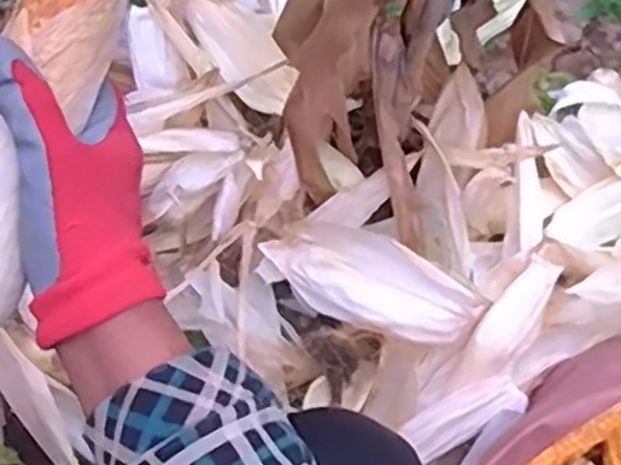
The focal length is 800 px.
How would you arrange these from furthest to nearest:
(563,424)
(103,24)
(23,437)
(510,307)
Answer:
(23,437), (510,307), (563,424), (103,24)

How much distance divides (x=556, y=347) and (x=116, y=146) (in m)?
0.57

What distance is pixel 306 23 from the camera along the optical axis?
0.64m

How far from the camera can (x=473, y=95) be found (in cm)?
83.9

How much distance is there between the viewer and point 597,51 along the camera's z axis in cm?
110.4

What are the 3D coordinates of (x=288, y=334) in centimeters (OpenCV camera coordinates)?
(-2.4, 11.2, 88.2)

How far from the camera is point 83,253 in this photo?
362mm

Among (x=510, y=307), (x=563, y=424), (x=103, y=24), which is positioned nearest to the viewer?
(x=103, y=24)

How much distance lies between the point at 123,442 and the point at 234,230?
536mm

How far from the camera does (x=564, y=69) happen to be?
1088 mm

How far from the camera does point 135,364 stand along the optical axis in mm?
368

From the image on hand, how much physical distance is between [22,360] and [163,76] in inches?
13.78

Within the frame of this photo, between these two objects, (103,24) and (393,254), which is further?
(393,254)

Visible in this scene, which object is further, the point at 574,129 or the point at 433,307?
the point at 574,129

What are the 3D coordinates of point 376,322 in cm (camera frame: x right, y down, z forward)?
(6.7, 9.1, 81.0)

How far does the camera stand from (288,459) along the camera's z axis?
0.37 metres

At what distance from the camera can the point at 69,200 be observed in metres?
0.36

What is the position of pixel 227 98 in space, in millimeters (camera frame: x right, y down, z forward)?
(-92, -149, 885)

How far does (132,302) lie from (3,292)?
0.07m

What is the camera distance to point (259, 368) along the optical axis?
845 millimetres

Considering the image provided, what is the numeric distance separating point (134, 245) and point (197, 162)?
50.2cm

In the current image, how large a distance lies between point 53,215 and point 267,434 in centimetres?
14.1

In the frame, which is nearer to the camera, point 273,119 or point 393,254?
point 393,254
